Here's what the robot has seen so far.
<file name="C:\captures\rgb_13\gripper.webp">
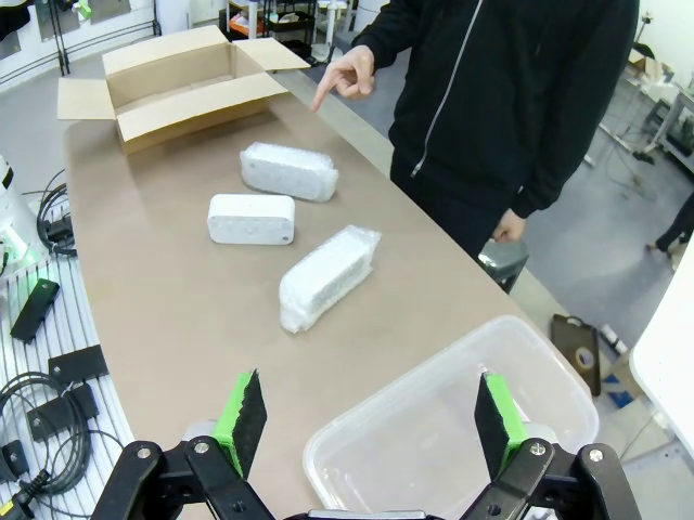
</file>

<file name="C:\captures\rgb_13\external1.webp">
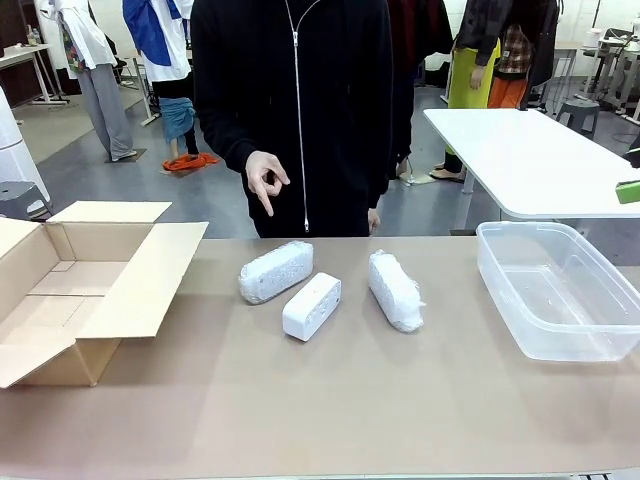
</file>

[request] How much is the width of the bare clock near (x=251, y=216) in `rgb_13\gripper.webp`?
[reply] About 80 millimetres
